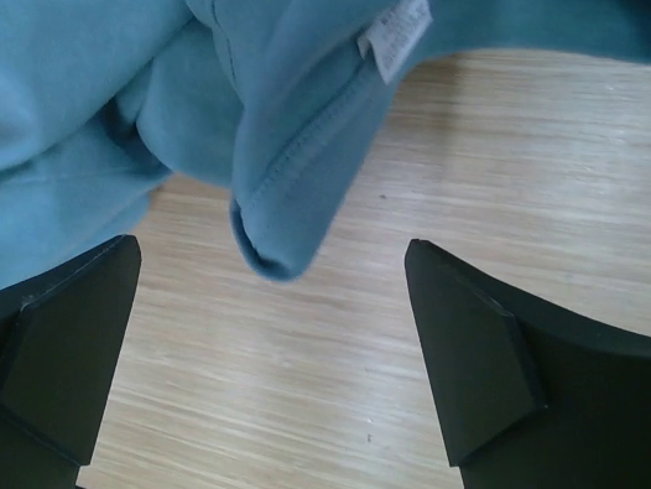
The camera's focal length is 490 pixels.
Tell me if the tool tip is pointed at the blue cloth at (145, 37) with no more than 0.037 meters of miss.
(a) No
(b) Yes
a

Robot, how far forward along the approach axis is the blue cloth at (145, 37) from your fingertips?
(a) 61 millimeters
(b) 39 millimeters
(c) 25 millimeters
a

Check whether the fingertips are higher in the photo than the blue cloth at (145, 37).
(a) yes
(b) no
b

